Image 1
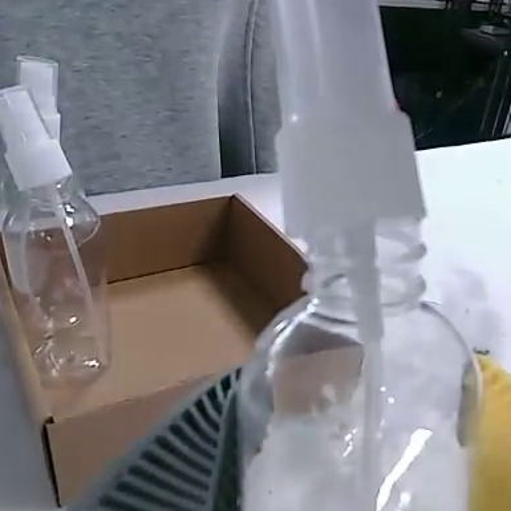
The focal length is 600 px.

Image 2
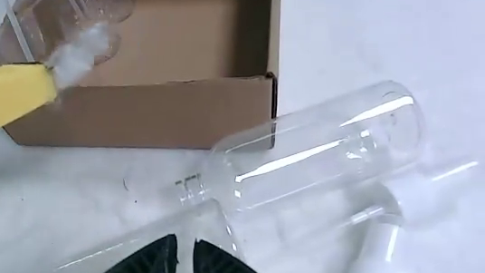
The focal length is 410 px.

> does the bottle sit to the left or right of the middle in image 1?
Left.
